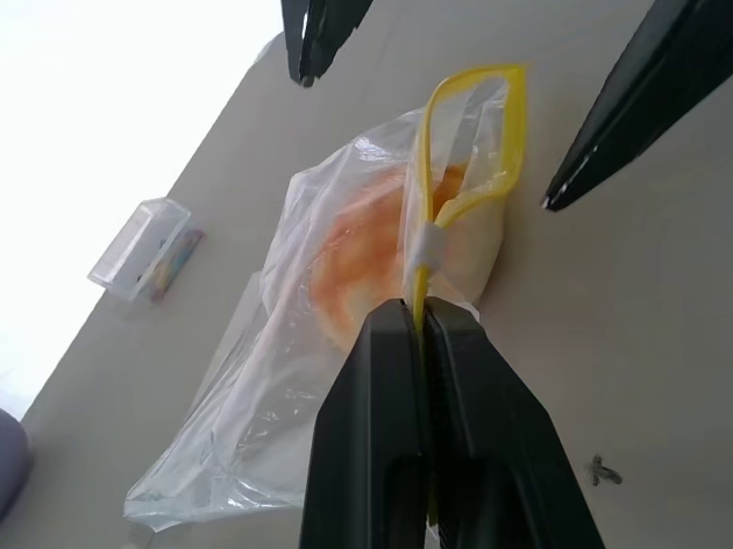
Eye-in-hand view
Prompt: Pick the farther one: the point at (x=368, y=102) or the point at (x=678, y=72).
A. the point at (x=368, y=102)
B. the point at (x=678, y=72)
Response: A

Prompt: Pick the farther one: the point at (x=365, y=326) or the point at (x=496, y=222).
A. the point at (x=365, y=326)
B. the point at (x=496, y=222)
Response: B

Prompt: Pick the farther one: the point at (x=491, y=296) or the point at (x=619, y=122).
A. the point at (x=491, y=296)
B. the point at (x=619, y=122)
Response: A

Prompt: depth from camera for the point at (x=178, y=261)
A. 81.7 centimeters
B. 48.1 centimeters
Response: B

